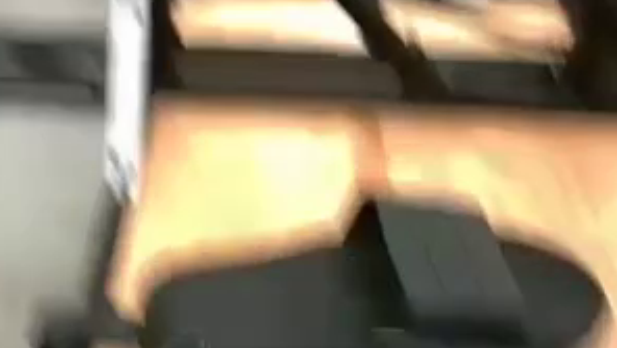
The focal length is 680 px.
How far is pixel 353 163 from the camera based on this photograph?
0.507 m

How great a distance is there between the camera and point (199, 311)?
1.207 ft

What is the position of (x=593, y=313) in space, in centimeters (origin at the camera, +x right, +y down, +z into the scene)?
(16.1, 8.1, 40.1)

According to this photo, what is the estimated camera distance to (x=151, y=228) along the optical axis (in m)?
0.428

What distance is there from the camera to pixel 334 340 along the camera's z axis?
365 mm

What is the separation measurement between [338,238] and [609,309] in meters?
0.176

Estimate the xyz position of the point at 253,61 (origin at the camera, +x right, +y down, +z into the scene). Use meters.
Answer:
(-0.047, -0.092, 0.566)

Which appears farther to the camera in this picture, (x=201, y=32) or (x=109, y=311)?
(x=201, y=32)

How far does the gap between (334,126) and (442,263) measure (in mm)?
198

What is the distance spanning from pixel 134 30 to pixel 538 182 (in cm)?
30.9

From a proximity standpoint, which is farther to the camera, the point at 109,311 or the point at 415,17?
the point at 415,17

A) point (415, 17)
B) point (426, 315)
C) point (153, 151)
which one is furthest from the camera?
point (415, 17)

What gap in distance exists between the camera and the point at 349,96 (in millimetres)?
559

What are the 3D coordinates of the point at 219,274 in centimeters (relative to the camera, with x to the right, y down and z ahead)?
(-5.3, 5.9, 39.1)

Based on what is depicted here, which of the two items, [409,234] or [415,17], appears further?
[415,17]

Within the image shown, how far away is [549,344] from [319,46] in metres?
0.316

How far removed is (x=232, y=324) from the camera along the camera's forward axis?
36.4 cm

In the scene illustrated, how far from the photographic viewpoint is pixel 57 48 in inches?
21.18

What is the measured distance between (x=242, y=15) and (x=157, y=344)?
36.3 cm

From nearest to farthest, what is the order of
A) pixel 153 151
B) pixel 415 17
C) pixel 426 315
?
pixel 426 315 → pixel 153 151 → pixel 415 17

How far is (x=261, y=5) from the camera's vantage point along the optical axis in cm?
64.2

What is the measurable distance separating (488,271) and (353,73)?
248 mm

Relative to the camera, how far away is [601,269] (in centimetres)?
46.6
